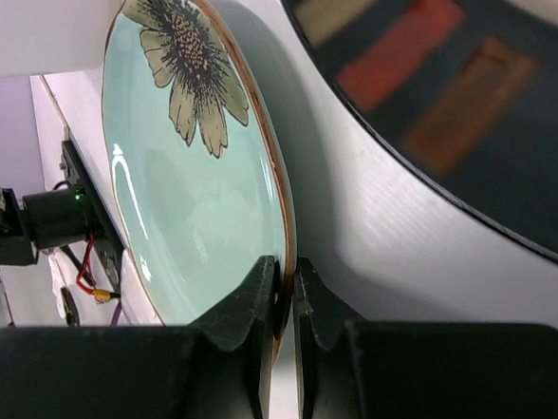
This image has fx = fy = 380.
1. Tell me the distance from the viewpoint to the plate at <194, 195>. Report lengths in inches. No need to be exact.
8 in
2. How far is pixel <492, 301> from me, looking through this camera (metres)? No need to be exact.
0.09 m
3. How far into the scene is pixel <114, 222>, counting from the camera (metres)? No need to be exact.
0.39 m
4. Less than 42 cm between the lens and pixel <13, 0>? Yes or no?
yes
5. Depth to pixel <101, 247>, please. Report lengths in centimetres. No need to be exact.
43 cm
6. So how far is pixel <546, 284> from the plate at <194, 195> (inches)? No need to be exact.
7 in
